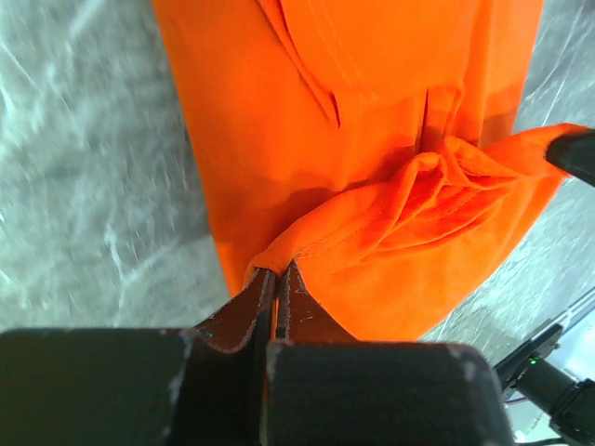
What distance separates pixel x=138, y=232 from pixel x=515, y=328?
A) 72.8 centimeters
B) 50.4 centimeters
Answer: B
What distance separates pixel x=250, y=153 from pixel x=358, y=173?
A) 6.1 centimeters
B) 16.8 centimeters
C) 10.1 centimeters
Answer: A
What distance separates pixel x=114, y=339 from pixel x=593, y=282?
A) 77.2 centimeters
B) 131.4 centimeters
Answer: A
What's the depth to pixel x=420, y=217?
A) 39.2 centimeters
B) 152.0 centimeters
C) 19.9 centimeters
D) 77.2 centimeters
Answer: C
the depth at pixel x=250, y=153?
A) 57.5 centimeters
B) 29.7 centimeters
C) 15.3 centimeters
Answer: C
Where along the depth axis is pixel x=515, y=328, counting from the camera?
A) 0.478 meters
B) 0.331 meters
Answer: A
